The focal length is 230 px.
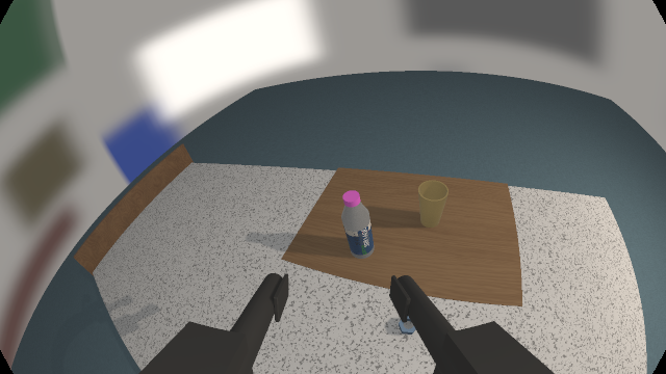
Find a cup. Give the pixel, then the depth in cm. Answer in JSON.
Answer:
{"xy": [431, 207], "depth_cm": 45.5}

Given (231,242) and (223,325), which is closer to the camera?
(223,325)

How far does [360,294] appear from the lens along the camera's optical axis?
0.424m

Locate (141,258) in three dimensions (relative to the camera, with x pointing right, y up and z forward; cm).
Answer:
(-72.0, -26.7, 62.4)

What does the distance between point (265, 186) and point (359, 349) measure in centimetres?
60.7

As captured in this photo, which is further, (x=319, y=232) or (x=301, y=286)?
(x=319, y=232)

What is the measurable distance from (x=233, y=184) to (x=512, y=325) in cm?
96.0

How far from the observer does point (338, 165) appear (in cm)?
192.8

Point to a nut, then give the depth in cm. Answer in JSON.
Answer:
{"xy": [405, 329], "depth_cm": 33.3}

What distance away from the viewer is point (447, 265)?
42.2cm

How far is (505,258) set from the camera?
15.24 inches

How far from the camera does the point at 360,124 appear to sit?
97.22 inches

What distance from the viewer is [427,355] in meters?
0.297

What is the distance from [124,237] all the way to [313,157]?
65.72 inches

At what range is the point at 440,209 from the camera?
18.14 inches

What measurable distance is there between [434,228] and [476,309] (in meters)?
0.218

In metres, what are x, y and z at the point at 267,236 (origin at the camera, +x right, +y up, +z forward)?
(-0.177, -0.135, 0.601)

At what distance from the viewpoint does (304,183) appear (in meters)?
0.752

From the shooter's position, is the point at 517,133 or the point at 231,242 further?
the point at 517,133

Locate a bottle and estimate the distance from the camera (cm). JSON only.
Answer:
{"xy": [357, 225], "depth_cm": 41.8}
